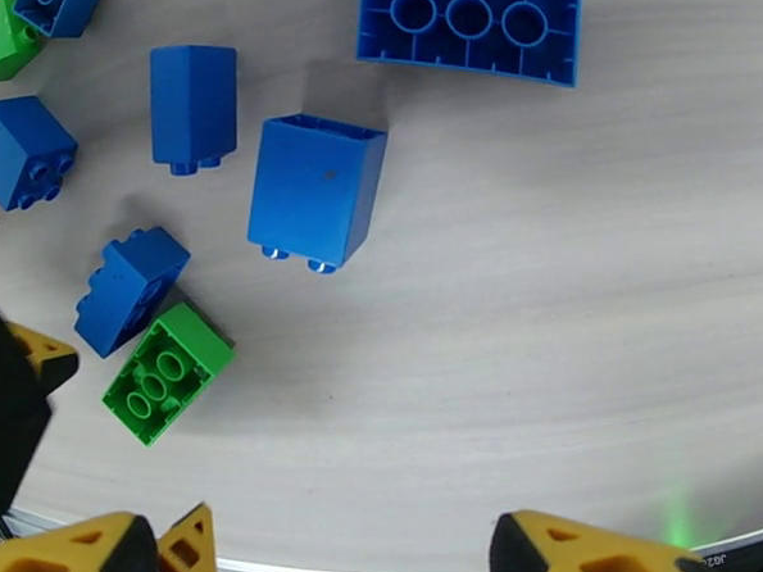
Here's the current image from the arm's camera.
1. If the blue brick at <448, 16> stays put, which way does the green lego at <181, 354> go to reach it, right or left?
Right
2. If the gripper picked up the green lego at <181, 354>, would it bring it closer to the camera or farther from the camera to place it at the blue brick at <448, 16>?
Closer
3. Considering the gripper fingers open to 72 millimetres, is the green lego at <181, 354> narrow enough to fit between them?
Yes
